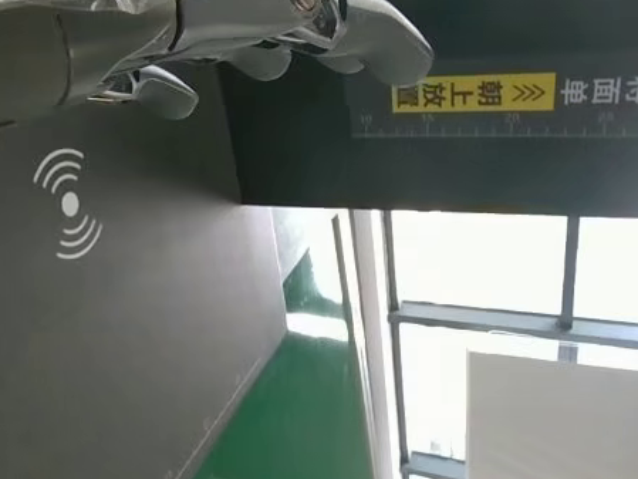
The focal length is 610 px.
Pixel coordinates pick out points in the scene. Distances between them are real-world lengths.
The distance from pixel x=462, y=81 to pixel x=515, y=24 is 40 mm.
Pixel x=569, y=95 has a depth from the camera of 337 mm.
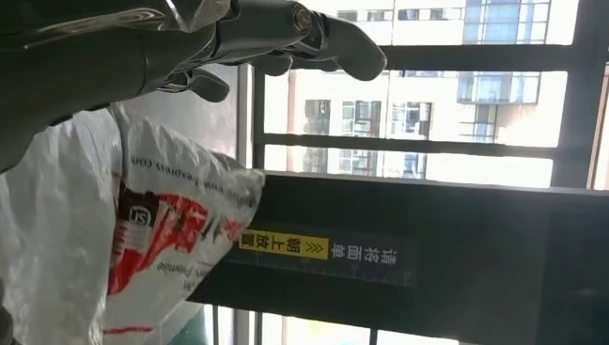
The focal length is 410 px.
The distance from pixel x=267, y=273 to pixel x=354, y=301 is 87 mm.
Pixel x=278, y=269 has a depth from the camera of 395 mm.
